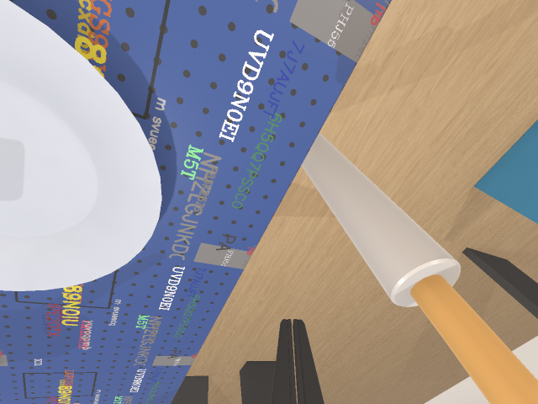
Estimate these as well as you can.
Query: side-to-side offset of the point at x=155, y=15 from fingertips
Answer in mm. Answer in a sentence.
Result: The side offset from the fingertips to the point at x=155, y=15 works out to 71 millimeters left.
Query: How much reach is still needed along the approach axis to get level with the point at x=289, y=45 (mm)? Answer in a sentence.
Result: Along the gripper's pointing direction, the point at x=289, y=45 lies ahead of the fingertips by 112 millimeters.
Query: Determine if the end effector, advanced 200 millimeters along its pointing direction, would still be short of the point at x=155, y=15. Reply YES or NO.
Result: NO
